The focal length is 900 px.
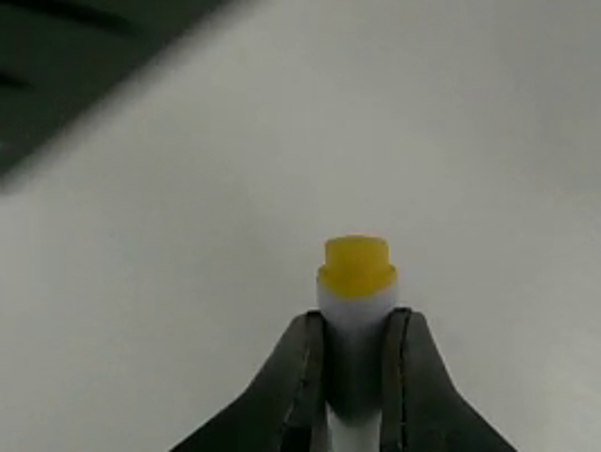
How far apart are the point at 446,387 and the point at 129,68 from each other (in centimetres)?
21.5

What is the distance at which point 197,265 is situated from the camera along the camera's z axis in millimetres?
310

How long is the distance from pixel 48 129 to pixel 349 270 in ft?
0.635

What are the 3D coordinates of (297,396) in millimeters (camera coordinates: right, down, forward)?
(0, 20, 105)

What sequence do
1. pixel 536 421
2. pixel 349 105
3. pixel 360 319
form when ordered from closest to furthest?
pixel 360 319 → pixel 536 421 → pixel 349 105

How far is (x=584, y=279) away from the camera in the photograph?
26.0cm

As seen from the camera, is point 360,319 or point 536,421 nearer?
point 360,319

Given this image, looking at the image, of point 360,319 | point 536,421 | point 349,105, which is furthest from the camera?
point 349,105

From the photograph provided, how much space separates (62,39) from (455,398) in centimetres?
18.7

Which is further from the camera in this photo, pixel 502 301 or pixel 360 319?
pixel 502 301

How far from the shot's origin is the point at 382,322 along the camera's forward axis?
135mm

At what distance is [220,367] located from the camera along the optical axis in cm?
30.8

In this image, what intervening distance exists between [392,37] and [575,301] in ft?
0.328

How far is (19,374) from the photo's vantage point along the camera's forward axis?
1.115ft

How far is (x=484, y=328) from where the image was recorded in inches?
10.71

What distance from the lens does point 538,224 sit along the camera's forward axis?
0.868 ft

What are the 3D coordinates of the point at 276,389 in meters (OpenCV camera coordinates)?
(-0.003, 0.020, 0.108)

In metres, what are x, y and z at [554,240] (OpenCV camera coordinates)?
(0.077, 0.004, 0.263)

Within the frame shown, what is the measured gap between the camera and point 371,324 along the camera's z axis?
135mm

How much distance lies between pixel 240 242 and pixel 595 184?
4.63 inches

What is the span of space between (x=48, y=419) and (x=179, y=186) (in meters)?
0.100

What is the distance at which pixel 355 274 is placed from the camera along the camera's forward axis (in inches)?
5.37
